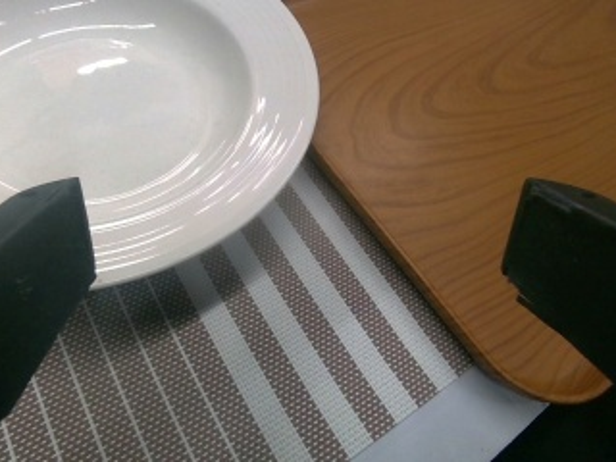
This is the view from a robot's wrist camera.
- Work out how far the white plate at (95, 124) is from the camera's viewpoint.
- 193 mm.
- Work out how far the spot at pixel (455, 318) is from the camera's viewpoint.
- 176 mm.
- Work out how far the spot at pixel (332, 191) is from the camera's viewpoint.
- 207 mm.
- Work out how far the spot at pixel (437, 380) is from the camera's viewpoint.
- 173 mm.
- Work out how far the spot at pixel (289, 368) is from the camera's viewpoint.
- 163 mm.
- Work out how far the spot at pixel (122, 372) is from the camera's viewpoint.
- 150 mm.
